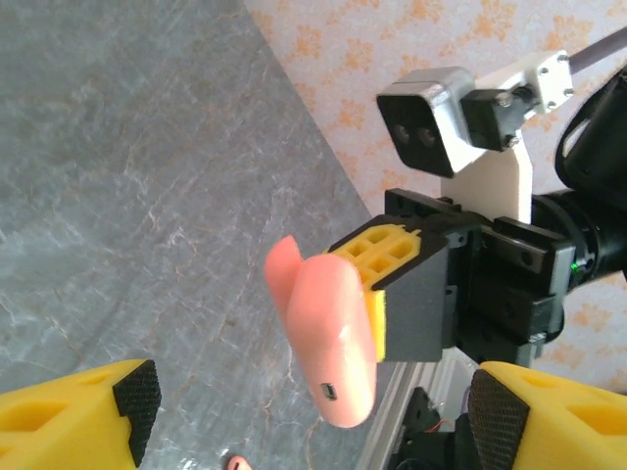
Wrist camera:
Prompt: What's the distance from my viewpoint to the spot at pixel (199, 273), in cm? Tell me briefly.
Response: 37.9 centimeters, roughly.

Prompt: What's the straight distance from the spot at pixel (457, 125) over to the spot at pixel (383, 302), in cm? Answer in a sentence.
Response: It comes to 7.8 centimeters.

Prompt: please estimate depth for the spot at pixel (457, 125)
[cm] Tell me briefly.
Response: Close to 15.6 centimeters.

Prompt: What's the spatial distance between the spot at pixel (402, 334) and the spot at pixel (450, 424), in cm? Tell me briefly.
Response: Close to 56.5 centimeters.

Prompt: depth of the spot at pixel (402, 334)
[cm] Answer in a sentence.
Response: It's about 16.3 centimeters away.

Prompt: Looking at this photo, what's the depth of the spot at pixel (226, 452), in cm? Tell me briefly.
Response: Around 33.7 centimeters.

